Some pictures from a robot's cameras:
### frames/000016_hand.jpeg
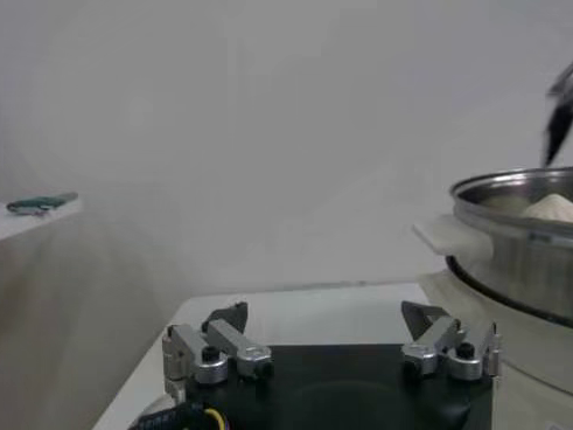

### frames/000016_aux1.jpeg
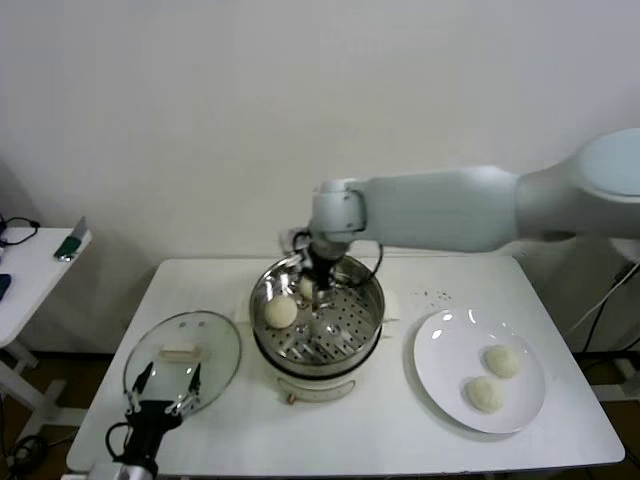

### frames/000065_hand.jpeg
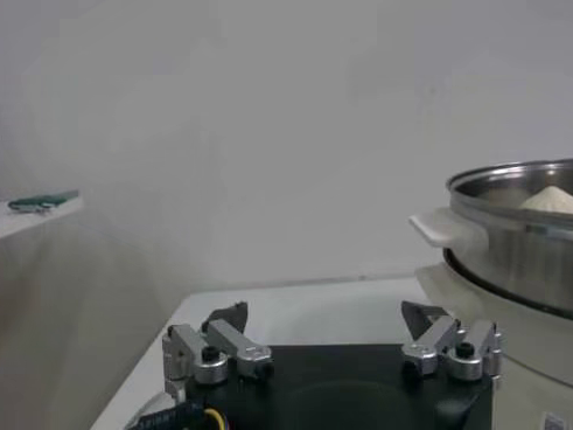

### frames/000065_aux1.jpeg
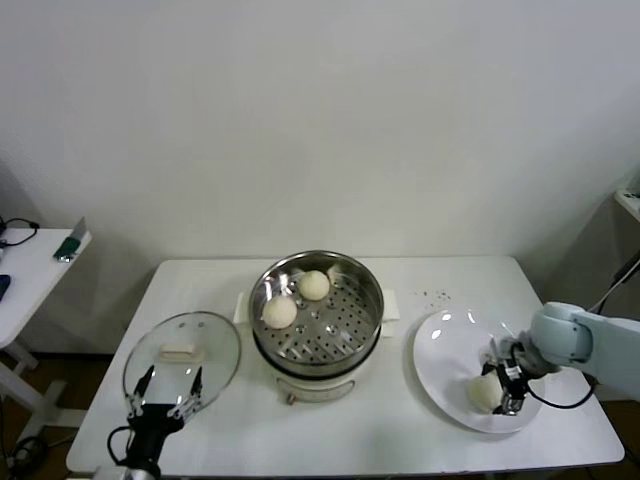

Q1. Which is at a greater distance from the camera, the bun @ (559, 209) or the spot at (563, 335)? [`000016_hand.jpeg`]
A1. Of the bun @ (559, 209) and the spot at (563, 335), the one with the larger depth is the bun @ (559, 209).

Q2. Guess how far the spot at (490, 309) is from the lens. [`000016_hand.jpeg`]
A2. Along the camera's viewing axis, the spot at (490, 309) is 29.5 cm out.

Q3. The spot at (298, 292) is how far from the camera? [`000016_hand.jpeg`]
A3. The picture puts the spot at (298, 292) at a depth of 68.7 cm.

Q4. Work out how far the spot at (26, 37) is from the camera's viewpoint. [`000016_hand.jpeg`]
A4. From where the picture was taken, the spot at (26, 37) is about 65.0 cm away.

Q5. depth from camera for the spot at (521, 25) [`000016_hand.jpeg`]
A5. The z-distance from the camera to the spot at (521, 25) is 57.7 cm.

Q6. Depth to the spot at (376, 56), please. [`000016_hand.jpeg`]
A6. The camera sees the spot at (376, 56) at a depth of 60.6 cm.

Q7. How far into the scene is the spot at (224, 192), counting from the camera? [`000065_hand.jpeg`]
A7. From where the picture was taken, the spot at (224, 192) is about 68.5 cm away.

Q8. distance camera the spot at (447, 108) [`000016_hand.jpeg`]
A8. As far as I can tell, the spot at (447, 108) is 61.6 cm from the camera.

